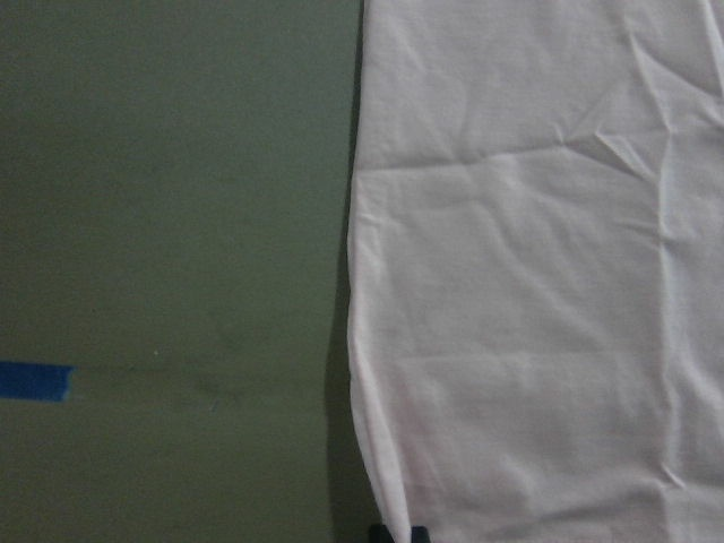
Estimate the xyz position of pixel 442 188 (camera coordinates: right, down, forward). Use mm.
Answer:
(27, -29, 174)

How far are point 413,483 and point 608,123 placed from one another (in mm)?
139

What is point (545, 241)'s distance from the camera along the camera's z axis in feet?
0.582

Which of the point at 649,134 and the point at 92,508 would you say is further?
the point at 649,134

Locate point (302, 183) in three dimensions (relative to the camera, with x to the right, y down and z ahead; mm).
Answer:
(-19, -28, 163)

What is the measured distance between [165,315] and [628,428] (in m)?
0.153

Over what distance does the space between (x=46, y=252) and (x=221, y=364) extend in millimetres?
60

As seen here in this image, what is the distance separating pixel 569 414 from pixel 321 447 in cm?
8.2

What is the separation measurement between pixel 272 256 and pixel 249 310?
1.8 cm

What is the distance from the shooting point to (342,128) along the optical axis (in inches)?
6.56

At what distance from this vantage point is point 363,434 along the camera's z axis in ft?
0.534

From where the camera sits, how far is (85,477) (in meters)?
0.148

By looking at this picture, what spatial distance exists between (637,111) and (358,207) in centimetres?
10.6

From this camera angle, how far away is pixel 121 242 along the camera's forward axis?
0.511 feet

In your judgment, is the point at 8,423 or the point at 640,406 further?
the point at 640,406

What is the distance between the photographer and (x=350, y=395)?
6.35 inches

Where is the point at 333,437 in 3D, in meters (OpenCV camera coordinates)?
(-0.009, 0.048, 0.157)

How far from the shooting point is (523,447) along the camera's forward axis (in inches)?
6.70

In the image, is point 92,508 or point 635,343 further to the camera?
point 635,343

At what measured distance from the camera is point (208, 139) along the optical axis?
16.2 cm

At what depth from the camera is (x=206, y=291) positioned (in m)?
0.157
